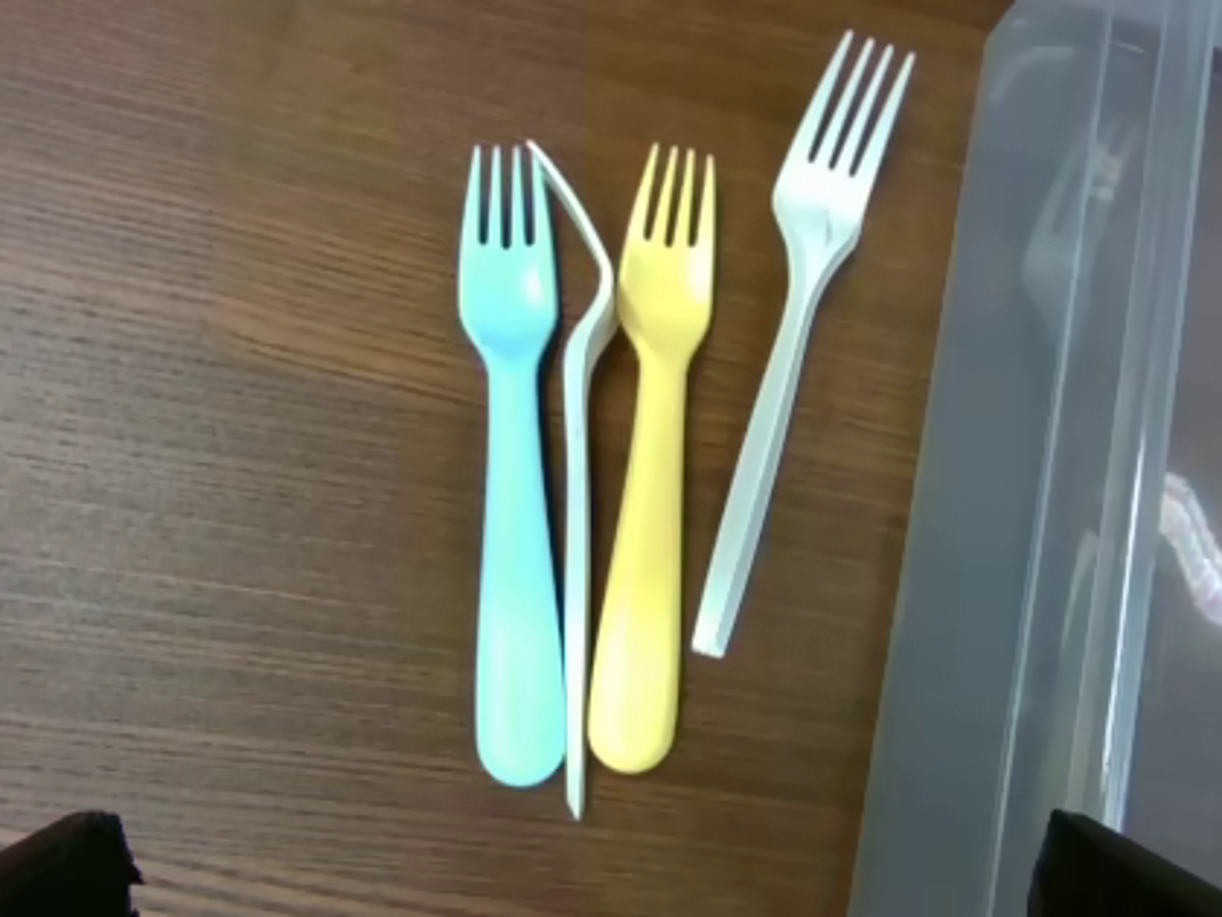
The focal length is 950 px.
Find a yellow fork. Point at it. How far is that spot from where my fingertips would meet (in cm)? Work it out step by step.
Where the fingertips would meet: pixel (575, 861), depth ≈ 9.5 cm
Yellow fork: pixel (664, 272), depth ≈ 24.9 cm
Ahead = object depth − fingertip depth = 24.9 − 9.5 = 15.4 cm
Right of the fingertips ≈ 2.2 cm
Down from the fingertips ≈ -10.1 cm
Straight-line distance = √(ahead² + right² + down²) = √(15.4² + 2.2² + (-10.1)²) = 18.5 cm
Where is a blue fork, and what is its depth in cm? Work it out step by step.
Pixel: (510, 272)
Edge pixels: (507, 193), (516, 784)
Span in the image = √((516 − 507)² + (784 − 193)²) = 591 px
Real span ≈ 15.2 cm
Depth = focal length × real span ÷ span in the image = 950 × 15.2 ÷ 591 = 24.4 cm
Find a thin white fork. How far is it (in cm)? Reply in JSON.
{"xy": [827, 176], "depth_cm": 26.1}
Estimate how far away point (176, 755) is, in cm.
22.1
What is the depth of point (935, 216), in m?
0.269
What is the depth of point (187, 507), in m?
0.227
